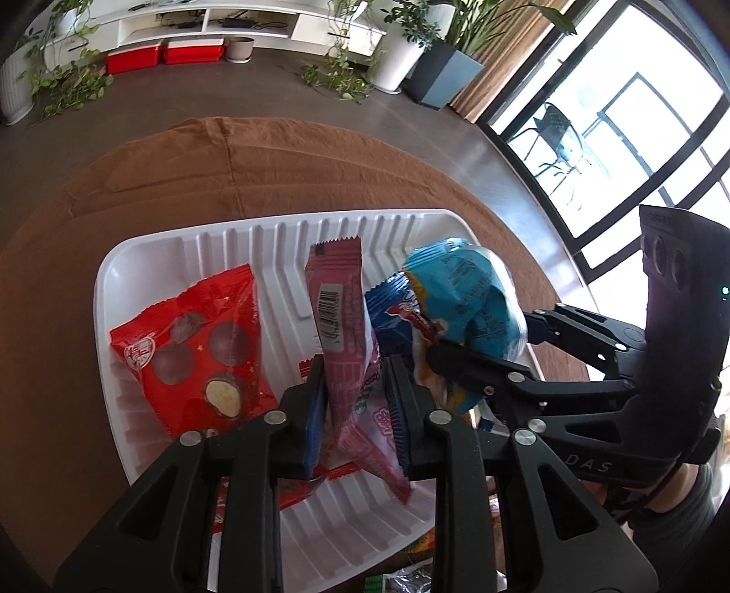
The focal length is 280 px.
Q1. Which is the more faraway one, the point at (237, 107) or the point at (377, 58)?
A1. The point at (377, 58).

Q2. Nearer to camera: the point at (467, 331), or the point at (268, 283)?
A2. The point at (467, 331) sits closer.

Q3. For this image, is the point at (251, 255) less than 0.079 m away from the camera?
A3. no

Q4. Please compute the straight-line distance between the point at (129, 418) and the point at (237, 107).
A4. Around 1.271 m, point to point.

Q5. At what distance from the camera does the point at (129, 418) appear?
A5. 0.084 m or so.

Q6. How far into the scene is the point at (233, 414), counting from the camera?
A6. About 0.089 m.

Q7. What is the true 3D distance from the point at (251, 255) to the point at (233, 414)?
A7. ~0.100 m

